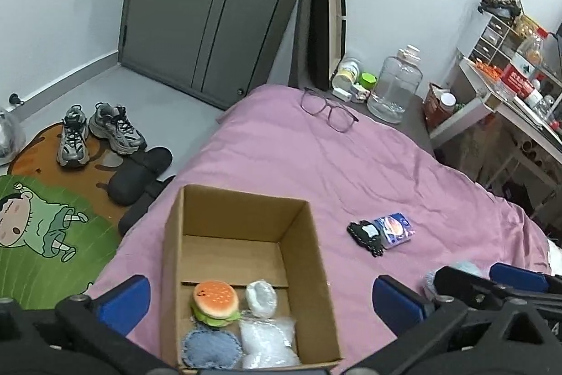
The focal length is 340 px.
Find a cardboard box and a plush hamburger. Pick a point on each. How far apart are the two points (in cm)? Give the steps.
Cardboard box: pixel (234, 237), depth ≈ 45.4 cm
Plush hamburger: pixel (214, 299), depth ≈ 35.9 cm
Offset across the image ≈ 5.9 cm
Depth offset = 45.4 − 35.9 = 9.5 cm
Total distance = √(offset across the image² + depth offset²) = √(5.9² + 9.5²) = 11.2 cm
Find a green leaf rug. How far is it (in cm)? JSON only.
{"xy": [28, 241], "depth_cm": 80.0}
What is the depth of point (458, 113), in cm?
82.9
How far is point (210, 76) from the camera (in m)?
1.454
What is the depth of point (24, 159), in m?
0.973
